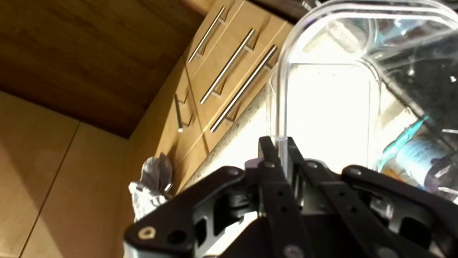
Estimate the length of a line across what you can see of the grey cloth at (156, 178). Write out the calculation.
Physical span ≈ 13.9 cm
Endpoints: (134, 212), (169, 160)
Apparent span = √((169 − 134)² + (212 − 160)²) = 63 px
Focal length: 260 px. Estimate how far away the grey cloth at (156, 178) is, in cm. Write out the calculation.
Distance = focal length × physical span ÷ apparent span = 260 × 13.9 ÷ 63 = 57.4 cm
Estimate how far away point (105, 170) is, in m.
1.03
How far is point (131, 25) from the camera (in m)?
1.06
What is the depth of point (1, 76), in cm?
104.4
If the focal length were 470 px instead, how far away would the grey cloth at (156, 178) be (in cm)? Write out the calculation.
Distance = focal length × physical span ÷ apparent span = 470 × 13.9 ÷ 63 = 103.7 cm
